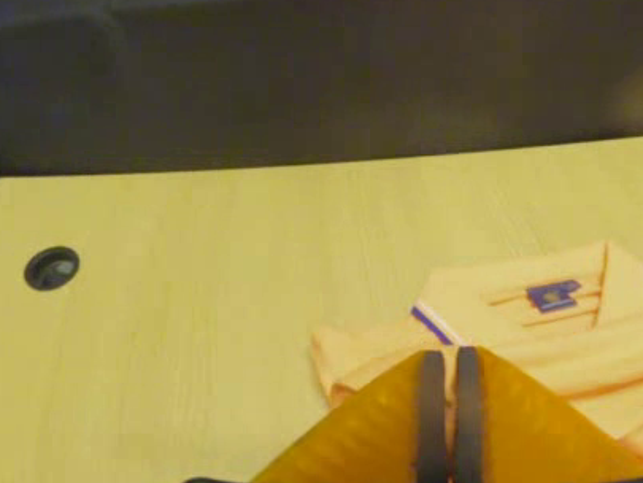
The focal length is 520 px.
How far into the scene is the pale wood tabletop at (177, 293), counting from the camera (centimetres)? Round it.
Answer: 40 centimetres
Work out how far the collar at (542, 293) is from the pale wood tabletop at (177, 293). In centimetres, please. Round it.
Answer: 28 centimetres
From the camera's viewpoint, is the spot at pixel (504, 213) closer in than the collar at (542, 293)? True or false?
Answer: false
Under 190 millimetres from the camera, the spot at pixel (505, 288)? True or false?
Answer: false
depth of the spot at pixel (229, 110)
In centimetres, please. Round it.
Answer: 49 centimetres
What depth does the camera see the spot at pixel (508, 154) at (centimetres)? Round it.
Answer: 49 centimetres
